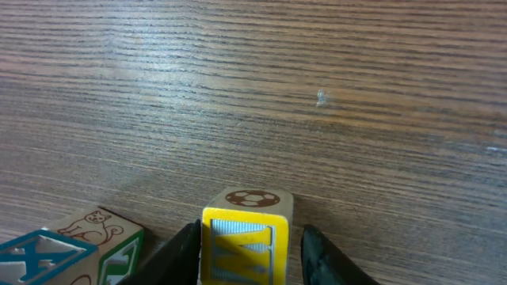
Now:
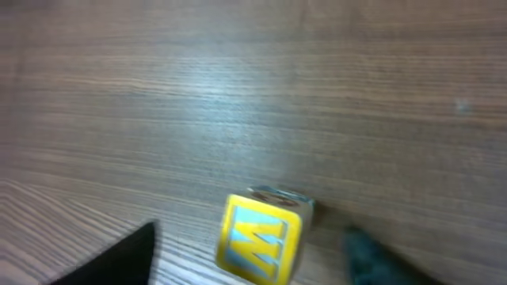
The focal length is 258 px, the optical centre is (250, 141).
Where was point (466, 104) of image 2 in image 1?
[330, 97]
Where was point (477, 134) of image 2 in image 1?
[340, 142]
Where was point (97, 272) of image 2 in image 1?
on the gripper
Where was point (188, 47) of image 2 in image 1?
out of view
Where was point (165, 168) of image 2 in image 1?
out of view
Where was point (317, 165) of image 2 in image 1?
[143, 182]
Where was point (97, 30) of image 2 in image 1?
out of view
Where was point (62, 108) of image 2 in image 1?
out of view
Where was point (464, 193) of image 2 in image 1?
[320, 222]
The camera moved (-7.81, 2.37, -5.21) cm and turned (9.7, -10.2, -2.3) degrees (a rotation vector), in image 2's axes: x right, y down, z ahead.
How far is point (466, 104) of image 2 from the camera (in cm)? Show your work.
Same point in image 1: (330, 97)
Lens distortion: small
With the camera's turn undone = (330, 97) rotated by (-9.7, 10.2, 2.3) degrees = (383, 144)
Parallax in x = 383 − 466 = -83 px
Pixels from centre = 383 − 250 = 133 px
Depth = (focal length × move right − pixels from centre × move ahead) / parallax = (258 × (-7.81) − 133 × (-5.21)) / (-83) = (-2014.98 − (-692.93)) / (-83) = -1322.05 / (-83) = 15.9 cm
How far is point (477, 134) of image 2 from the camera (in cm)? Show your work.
Same point in image 1: (340, 142)
Lens distortion: small
With the camera's turn undone = (340, 142) rotated by (-9.7, 10.2, 2.3) degrees = (397, 193)
Parallax in x = 397 − 477 = -80 px
Pixels from centre = 397 − 250 = 147 px
Depth = (focal length × move right − pixels from centre × move ahead) / parallax = (258 × (-7.81) − 147 × (-5.21)) / (-80) = (-2014.98 − (-765.87)) / (-80) = -1249.11 / (-80) = 15.6 cm
